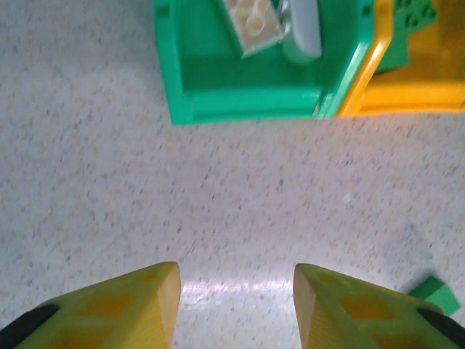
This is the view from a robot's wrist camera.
Which horizontal way, in image terms, does the yellow bin at pixel (430, 85) need to be moved to align with the gripper? Answer: left
Left or right: which lateral move takes the gripper away from the green lego at pixel (433, 291)? Answer: left
When the yellow bin at pixel (430, 85) is moved to the green lego at pixel (433, 291), is the motion up or down in the image? Answer: down
